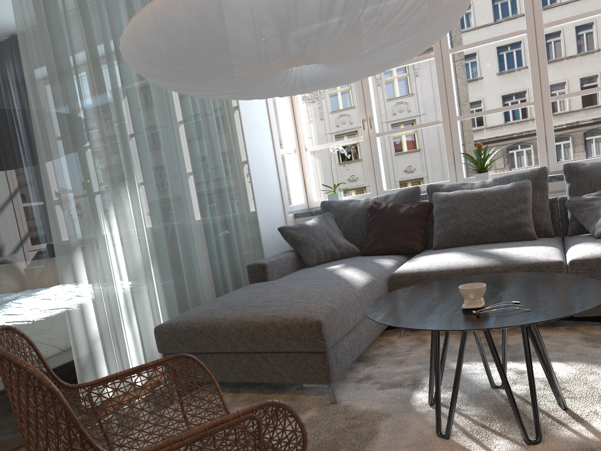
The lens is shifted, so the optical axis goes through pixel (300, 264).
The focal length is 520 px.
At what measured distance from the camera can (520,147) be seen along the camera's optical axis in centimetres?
5404

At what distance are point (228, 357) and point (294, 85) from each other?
4.37 ft

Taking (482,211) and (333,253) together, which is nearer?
(482,211)

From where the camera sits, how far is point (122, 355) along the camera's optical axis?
2.73m

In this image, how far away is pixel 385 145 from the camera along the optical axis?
61.1 meters

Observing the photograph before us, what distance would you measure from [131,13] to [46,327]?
6.13 ft

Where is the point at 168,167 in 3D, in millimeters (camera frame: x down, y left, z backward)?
(-594, 812, -3185)

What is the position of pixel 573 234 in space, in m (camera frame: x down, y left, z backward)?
(-0.19, -1.76, -3.34)

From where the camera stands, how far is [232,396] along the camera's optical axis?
2624 mm

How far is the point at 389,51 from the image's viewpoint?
212 cm

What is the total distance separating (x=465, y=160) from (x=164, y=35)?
5875 cm

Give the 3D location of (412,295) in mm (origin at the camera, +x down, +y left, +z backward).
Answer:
(126, -455, -2110)

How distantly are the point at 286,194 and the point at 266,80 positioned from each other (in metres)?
2.29

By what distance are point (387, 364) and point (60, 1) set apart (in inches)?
96.8

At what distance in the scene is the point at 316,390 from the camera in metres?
2.50

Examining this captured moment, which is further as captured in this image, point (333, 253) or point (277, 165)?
point (277, 165)

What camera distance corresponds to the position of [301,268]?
153 inches

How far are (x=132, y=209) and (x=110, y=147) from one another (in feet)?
1.15

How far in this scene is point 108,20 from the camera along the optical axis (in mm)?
2850

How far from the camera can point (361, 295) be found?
2.74 metres

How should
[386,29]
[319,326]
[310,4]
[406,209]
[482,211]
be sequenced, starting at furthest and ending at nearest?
[406,209], [482,211], [319,326], [386,29], [310,4]

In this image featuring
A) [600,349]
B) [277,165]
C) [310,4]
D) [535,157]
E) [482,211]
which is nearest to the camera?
[310,4]

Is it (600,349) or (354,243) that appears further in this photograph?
(354,243)
